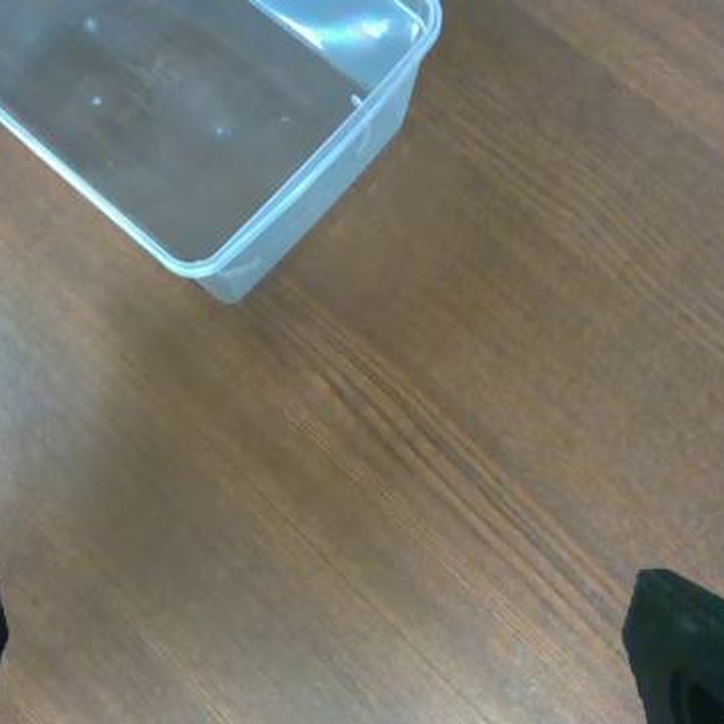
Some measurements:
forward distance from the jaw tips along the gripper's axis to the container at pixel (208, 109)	14.9 inches
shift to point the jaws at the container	2.7 inches to the left and 1.7 inches up
